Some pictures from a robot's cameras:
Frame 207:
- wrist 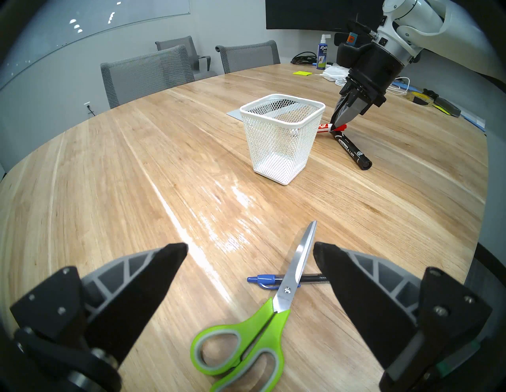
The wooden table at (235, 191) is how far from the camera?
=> 30.4 centimetres.
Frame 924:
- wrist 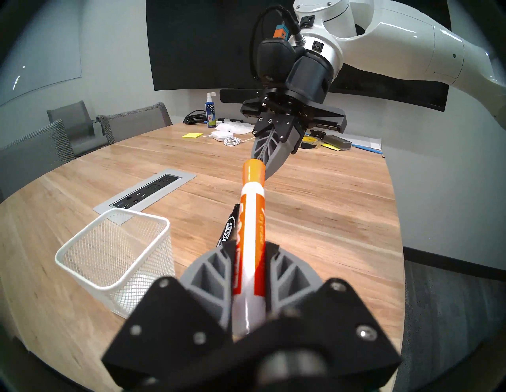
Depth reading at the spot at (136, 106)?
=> 155.4 centimetres.
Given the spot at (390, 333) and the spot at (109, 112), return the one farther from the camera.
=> The spot at (109, 112).
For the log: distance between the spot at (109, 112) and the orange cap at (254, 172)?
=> 232.9 centimetres.
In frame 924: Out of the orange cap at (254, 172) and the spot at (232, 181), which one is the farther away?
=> The spot at (232, 181).
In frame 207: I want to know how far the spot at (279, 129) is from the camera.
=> 23.4 centimetres.
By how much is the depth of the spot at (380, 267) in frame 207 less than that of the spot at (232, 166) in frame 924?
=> 53.1 centimetres.
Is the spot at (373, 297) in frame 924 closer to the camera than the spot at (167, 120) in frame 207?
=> Yes.
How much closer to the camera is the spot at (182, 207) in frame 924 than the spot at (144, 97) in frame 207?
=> 33.8 centimetres.
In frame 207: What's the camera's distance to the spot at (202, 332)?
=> 15.7 centimetres.
